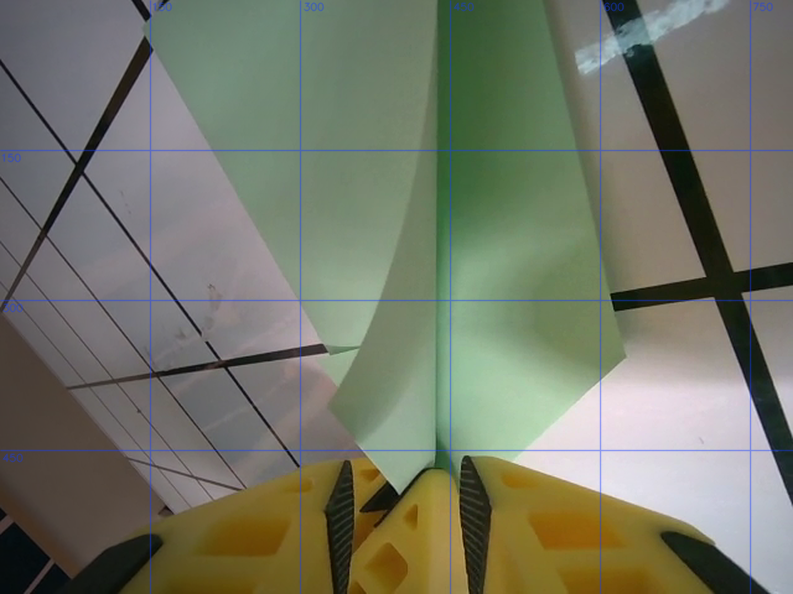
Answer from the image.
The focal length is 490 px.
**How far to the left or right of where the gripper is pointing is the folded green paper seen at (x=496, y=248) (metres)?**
0.018 right

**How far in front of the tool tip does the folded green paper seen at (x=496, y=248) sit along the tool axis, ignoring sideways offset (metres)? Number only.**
0.025

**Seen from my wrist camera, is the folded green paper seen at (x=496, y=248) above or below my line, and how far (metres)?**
0.038 up

